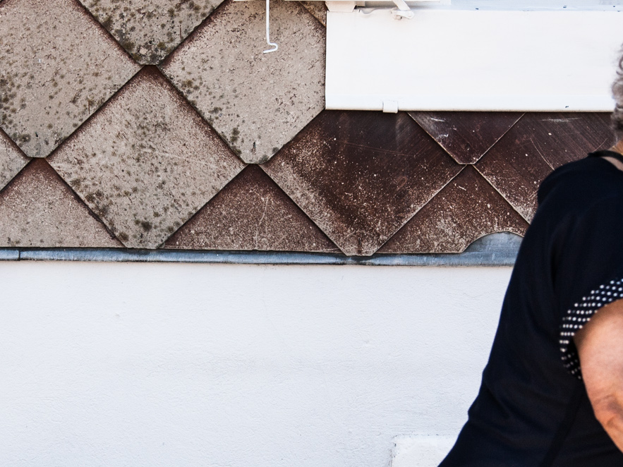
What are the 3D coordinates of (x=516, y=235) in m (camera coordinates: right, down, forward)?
(0.57, 0.01, 3.37)

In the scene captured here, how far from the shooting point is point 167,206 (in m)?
3.27

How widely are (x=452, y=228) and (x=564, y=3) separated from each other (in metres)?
0.71

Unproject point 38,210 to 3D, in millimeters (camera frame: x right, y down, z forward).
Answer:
(-763, -65, 3230)

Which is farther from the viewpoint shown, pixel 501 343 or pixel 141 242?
pixel 141 242

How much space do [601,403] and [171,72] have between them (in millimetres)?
1813

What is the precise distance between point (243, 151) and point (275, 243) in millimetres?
271

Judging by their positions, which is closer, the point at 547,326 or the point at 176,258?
the point at 547,326

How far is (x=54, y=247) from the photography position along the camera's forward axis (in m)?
3.24

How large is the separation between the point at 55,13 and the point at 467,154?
1.20 meters

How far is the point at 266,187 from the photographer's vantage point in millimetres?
3293

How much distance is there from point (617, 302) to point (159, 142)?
175 centimetres

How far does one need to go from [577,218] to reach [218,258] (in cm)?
158

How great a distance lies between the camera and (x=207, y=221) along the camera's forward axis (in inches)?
129

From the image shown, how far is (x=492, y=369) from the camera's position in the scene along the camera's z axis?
200 cm

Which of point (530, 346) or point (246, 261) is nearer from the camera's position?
point (530, 346)

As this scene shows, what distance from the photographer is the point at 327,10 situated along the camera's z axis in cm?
325

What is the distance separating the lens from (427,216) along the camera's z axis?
3342mm

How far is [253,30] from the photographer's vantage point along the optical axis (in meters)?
3.25

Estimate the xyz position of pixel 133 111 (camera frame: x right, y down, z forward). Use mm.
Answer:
(-493, -340, 3240)

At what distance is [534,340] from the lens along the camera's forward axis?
1.88 metres
